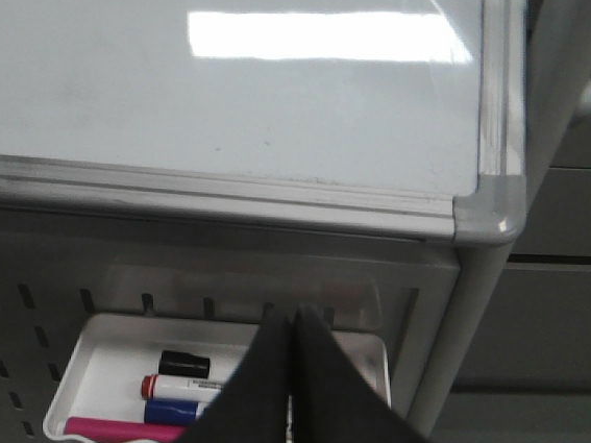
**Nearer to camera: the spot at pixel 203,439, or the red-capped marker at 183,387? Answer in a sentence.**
Between the spot at pixel 203,439 and the red-capped marker at 183,387, the lens is nearest to the spot at pixel 203,439.

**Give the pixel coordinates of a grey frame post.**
478,314

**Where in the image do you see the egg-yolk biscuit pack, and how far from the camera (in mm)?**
This photo doesn't show any egg-yolk biscuit pack.

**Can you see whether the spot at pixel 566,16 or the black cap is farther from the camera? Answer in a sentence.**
Seen from the camera, of the spot at pixel 566,16 and the black cap the further one is the black cap.

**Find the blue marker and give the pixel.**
173,410

